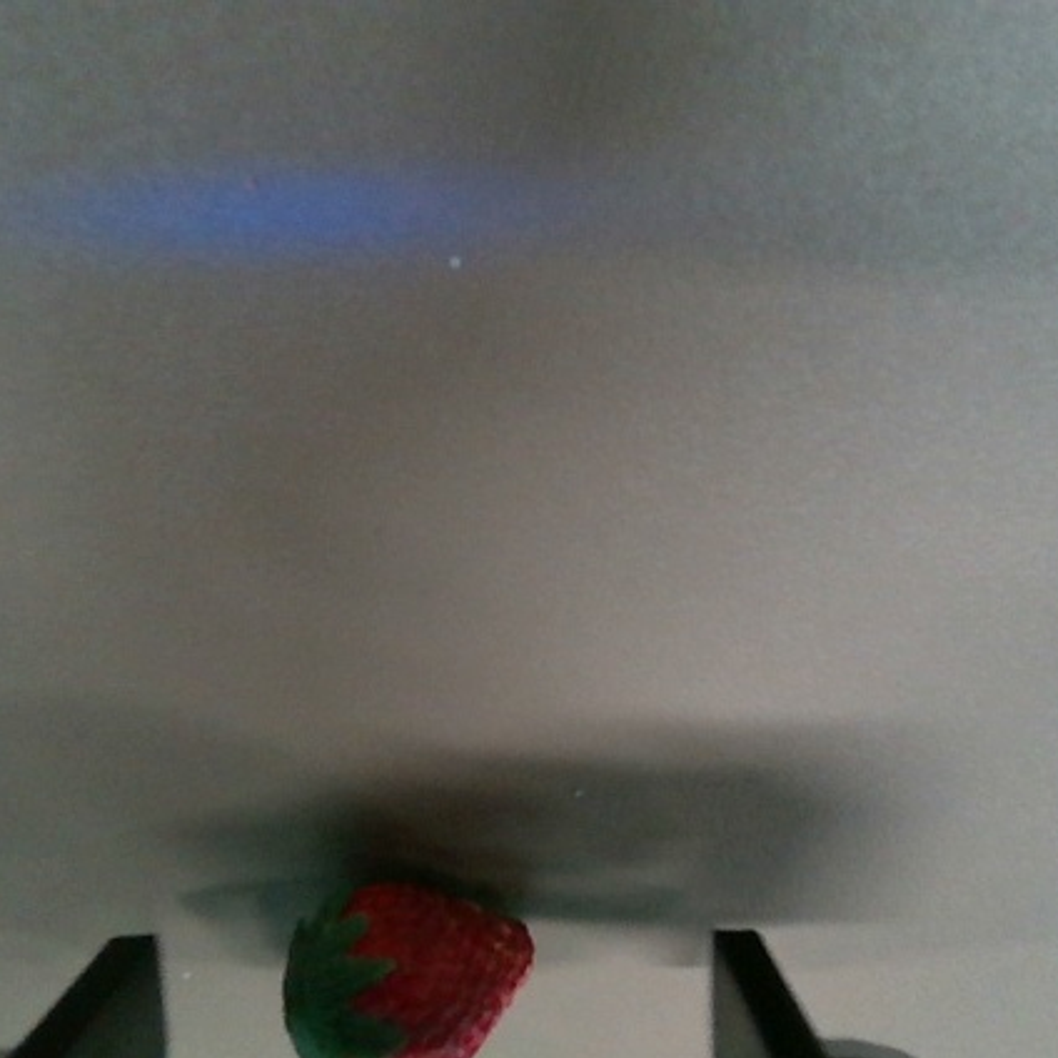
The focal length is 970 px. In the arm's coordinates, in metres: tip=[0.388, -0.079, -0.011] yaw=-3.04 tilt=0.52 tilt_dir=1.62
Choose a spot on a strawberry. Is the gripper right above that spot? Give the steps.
Strawberry: at (405, 971)
Where the gripper would land: (439, 954)
Error right in the picture ≈ -0.003 m
Error up in the picture ≈ 0.020 m
Picture right, in the arm's axes = (cos(yaw), sin(yaw)) = (cos(-3.04), sin(-3.04)) = (-0.995, -0.101)
Picture up, in the arm's axes = (-sin(yaw), cos(yaw)) = (0.101, -0.995)
Move = error right × picture right + error up × picture up = -0.003 × (-0.995, -0.101) + 0.020 × (0.101, -0.995) = (0.005, -0.020) m
New position = tip + move = (0.388, -0.079) + (0.005, -0.020) = (0.393, -0.099) m
Distance to move = √(0.005² + (-0.020)²) = 0.021 m
Lined up (within 0.02 m)? 0.021 ≥ 0.02, so no
